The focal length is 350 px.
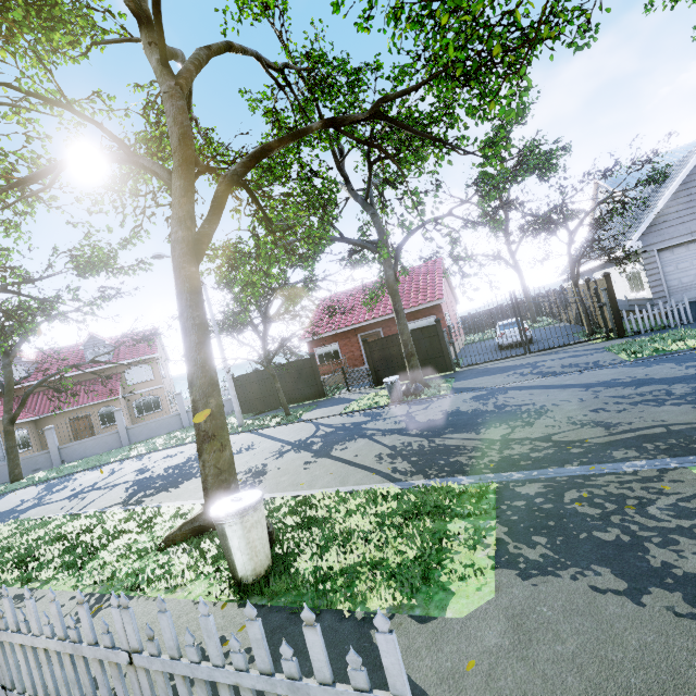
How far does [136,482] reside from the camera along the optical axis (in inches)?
466

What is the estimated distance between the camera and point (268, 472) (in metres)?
8.96

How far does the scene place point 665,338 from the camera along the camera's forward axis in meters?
11.3

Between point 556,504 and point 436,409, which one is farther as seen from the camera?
point 436,409

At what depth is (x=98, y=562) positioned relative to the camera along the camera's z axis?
604 cm

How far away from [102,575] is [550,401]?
9.61m

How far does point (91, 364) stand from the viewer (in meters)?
30.8

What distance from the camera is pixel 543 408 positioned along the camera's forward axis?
8.18 m

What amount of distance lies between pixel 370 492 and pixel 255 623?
434 cm

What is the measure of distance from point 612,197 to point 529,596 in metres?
19.1

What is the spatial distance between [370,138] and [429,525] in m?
14.4

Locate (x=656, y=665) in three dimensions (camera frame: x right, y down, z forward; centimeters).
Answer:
(197, 202, 222)

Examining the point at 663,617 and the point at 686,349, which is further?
the point at 686,349

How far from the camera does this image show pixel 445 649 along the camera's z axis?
271cm

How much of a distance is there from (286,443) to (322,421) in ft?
7.93

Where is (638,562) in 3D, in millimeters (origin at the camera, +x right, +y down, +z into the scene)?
(2557, 1888, 3059)

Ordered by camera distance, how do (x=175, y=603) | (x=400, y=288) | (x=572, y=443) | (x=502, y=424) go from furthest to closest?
1. (x=400, y=288)
2. (x=502, y=424)
3. (x=572, y=443)
4. (x=175, y=603)

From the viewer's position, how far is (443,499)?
16.7 feet

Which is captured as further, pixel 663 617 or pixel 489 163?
pixel 489 163

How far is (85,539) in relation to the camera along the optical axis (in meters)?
7.26

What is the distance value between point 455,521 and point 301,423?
35.1 ft

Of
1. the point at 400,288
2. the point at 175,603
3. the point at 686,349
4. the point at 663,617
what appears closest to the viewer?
the point at 663,617

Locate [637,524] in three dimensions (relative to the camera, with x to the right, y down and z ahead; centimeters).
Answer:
(295, 180, 354)
